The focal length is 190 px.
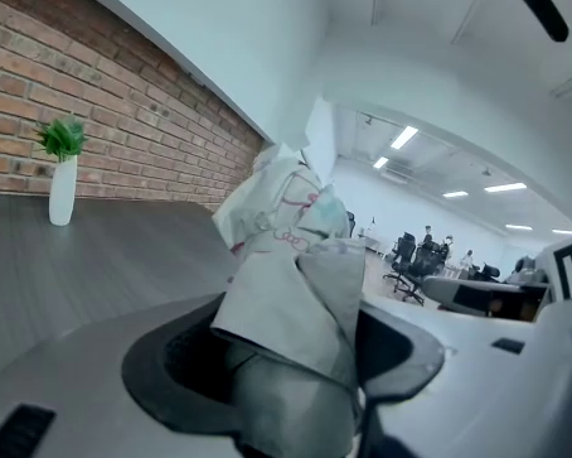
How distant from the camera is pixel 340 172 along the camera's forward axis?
5.566m

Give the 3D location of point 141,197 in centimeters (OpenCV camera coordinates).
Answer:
(-73.8, -14.1, 82.7)

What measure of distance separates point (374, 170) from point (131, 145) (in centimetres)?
585.7

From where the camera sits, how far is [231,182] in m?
1.533

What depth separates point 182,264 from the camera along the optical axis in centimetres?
54.6

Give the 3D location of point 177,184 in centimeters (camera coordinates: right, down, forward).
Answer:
(-64.8, -24.8, 101.5)

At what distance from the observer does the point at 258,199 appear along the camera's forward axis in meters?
0.110

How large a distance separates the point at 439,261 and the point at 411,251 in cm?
62.7

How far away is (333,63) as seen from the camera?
1.509 metres

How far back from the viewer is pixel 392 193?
5.161 meters

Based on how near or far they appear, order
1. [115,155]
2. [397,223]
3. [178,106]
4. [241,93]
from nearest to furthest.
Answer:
[115,155], [178,106], [241,93], [397,223]

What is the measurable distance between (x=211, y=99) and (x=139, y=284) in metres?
1.041

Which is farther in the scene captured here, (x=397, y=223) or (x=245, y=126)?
(x=397, y=223)

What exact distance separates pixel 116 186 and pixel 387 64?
2427mm

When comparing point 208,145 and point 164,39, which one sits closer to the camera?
point 164,39

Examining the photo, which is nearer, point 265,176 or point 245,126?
point 265,176

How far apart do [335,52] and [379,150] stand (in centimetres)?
401.7

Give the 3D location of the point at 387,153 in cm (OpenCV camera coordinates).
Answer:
(291.6, -208.4, 478.2)

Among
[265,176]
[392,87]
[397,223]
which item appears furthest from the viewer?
[397,223]

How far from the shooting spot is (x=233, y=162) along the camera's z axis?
1.438 meters

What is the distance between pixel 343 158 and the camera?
5528 millimetres

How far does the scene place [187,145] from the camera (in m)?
0.942

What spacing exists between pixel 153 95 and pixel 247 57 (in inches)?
22.80
